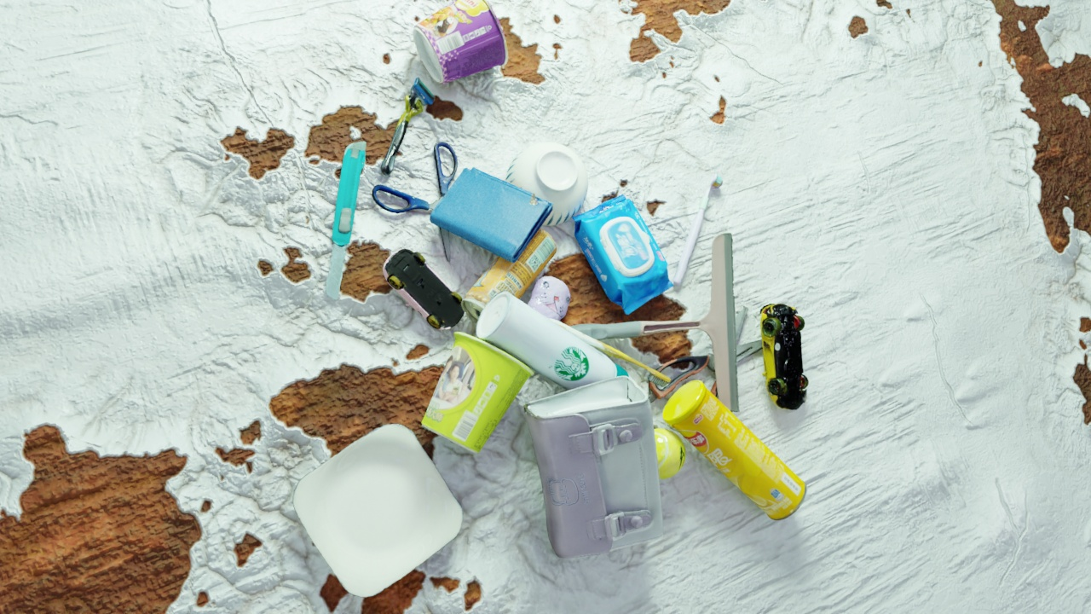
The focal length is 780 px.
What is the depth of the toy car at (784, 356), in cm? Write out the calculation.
Edge pixels: (781, 303), (787, 409)
True size ≈ 15.2 cm
Size in pixels = sqrt((787 - 781)^2 + (409 - 303)^2) = 106 px
Depth = focal length * true size / size in pixels = 780 * 15.2 / 106 = 111.8 cm
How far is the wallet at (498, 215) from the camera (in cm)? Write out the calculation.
Edge pixels: (446, 192), (535, 235)
True size ≈ 13.0 cm
Size in pixels = sqrt((535 - 446)^2 + (235 - 192)^2) = 99 px
Depth = focal length * true size / size in pixels = 780 * 13.0 / 99 = 102.4 cm
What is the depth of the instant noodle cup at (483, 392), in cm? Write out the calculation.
Edge pixels: (497, 347), (450, 441)
True size ≈ 13.0 cm
Size in pixels = sqrt((497 - 450)^2 + (441 - 347)^2) = 105 px
Depth = focal length * true size / size in pixels = 780 * 13.0 / 105 = 96.6 cm
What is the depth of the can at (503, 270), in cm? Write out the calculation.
Edge pixels: (548, 233), (472, 320)
True size ≈ 15.2 cm
Size in pixels = sqrt((548 - 472)^2 + (320 - 233)^2) = 116 px
Depth = focal length * true size / size in pixels = 780 * 15.2 / 116 = 102.2 cm
